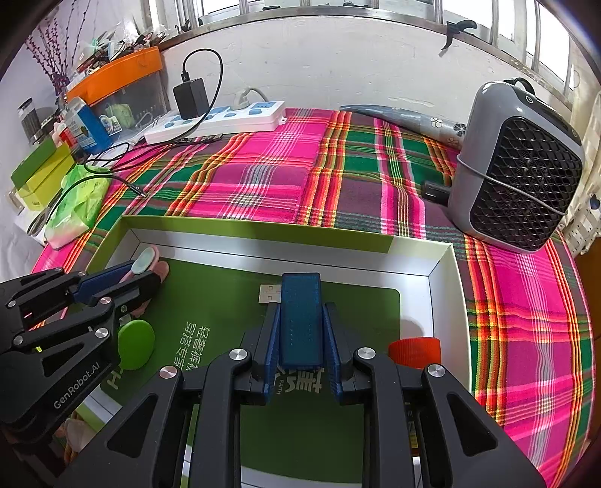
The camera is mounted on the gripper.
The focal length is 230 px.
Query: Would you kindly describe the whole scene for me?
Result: A black robotic gripper is holding a dark blue rectangular object over an open box on a cloth-covered table. Around the box are a power strip with a plugged-in adapter, a grey device with a black grille, and a cluster of containers and packets on the left. A white wall and part of a window are in the background.
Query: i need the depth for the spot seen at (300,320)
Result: 11.2 cm
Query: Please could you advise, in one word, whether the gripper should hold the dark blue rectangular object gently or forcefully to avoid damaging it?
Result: Gently
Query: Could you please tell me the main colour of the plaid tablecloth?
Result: Bright pink
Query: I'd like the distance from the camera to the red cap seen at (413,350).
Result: 8.7 cm
